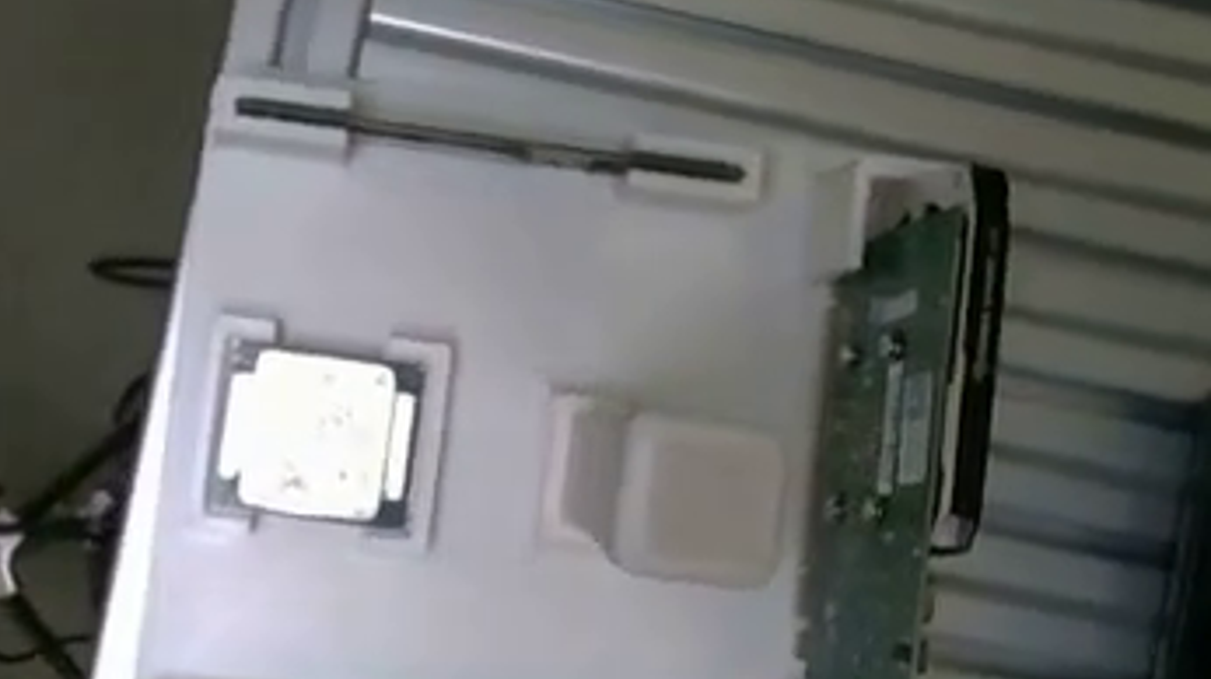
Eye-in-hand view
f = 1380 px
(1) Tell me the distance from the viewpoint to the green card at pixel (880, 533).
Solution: The depth is 32.9 cm.
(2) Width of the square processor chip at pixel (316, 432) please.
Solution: I'd put it at 5.2 cm.
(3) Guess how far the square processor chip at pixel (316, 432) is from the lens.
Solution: Close to 36.6 cm.
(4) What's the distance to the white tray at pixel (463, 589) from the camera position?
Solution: Around 37.8 cm.
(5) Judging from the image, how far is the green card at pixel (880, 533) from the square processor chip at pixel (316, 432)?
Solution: Best guess: 14.4 cm.
